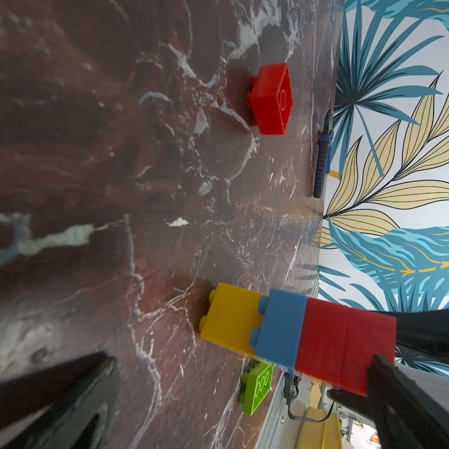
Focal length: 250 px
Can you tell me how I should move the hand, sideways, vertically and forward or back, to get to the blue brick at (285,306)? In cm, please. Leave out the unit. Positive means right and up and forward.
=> (2.0, 0.0, 2.9)
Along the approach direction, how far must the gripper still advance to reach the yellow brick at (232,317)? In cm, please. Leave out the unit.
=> 4.1
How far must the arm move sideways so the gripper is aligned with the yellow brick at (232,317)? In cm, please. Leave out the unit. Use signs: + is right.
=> -0.6
